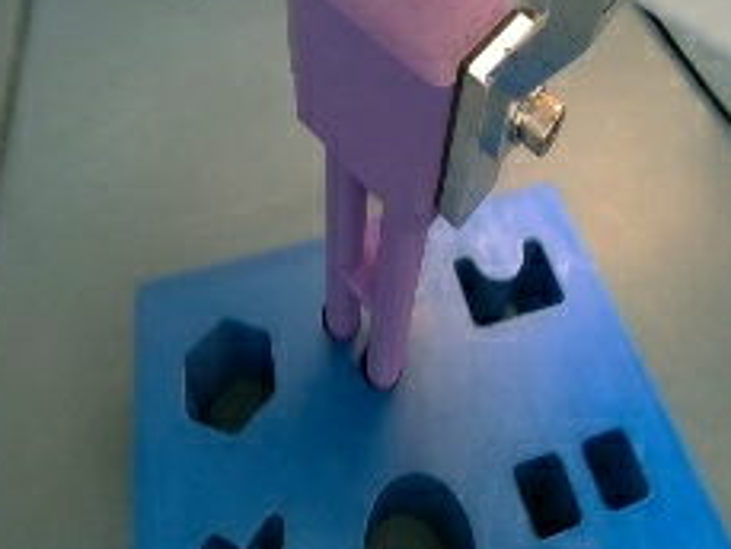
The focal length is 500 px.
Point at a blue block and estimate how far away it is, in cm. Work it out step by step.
Location: (534, 442)
Opposite edges: (138, 405), (662, 405)
Apparent span = 662 − 138 = 524 px
Physical span ≈ 23.0 cm
Depth = focal length × physical span / apparent span = 500 × 23.0 / 524 = 21.9 cm
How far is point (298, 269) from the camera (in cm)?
24.7
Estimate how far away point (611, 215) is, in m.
0.337
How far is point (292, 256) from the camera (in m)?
0.251
